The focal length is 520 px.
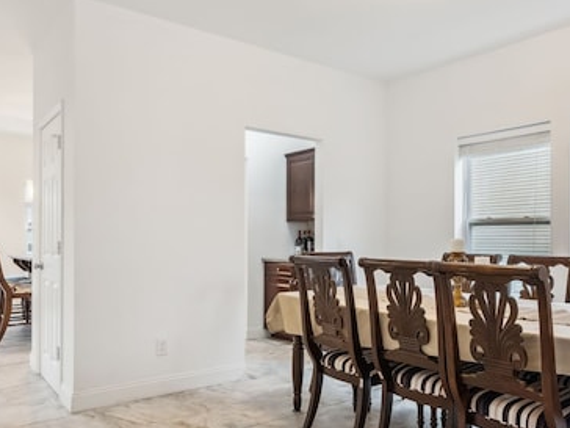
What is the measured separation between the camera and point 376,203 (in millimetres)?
5050

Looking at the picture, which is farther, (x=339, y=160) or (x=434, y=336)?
(x=339, y=160)

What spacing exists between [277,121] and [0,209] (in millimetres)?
5509

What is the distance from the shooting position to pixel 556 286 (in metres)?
3.56

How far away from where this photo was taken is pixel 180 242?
385cm

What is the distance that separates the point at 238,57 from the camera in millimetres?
4213

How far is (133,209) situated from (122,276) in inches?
17.9

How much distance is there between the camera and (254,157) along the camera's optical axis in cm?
603

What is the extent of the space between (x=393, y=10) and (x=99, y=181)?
2236 millimetres

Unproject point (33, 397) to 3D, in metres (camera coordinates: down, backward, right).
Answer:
(1.25, -3.73, -1.69)

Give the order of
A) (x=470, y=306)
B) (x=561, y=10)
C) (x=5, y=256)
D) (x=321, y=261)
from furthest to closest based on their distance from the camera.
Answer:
(x=5, y=256)
(x=561, y=10)
(x=321, y=261)
(x=470, y=306)

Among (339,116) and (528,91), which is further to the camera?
(339,116)

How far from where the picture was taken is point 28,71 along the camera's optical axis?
5.14 meters

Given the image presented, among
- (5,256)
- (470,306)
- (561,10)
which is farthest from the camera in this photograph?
(5,256)

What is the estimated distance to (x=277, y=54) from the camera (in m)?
4.42

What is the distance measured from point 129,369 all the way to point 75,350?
1.22ft

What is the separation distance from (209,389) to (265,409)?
2.11 feet

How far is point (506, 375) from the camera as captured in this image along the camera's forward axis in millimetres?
1825

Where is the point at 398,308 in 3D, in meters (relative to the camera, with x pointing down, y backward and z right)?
(0.42, -2.27, 0.51)

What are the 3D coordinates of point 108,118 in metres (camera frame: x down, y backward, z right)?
(-0.61, -3.60, -1.13)

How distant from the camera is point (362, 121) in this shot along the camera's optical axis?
4995mm

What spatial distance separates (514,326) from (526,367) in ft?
0.52

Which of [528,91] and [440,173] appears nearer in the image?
[528,91]
